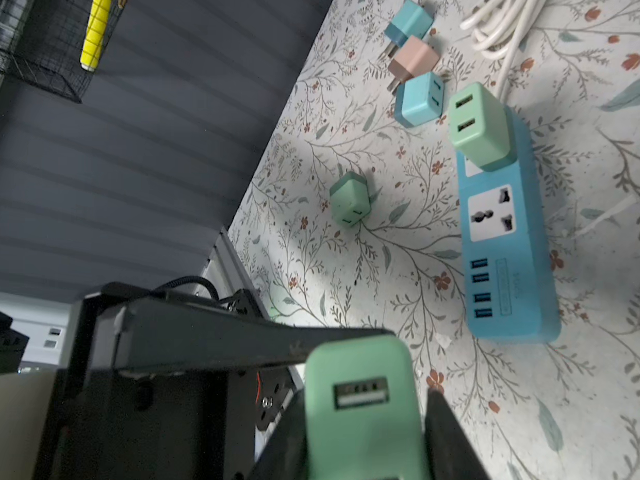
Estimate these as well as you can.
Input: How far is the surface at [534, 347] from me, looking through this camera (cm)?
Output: Approx. 21.4 cm
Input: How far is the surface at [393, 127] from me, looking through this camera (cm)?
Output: Approx. 38.7 cm
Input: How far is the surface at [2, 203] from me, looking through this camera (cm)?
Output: Approx. 59.2 cm
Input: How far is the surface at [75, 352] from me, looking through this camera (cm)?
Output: Approx. 12.9 cm
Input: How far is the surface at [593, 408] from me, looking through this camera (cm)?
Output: Approx. 18.2 cm
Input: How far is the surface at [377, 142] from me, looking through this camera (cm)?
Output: Approx. 40.4 cm
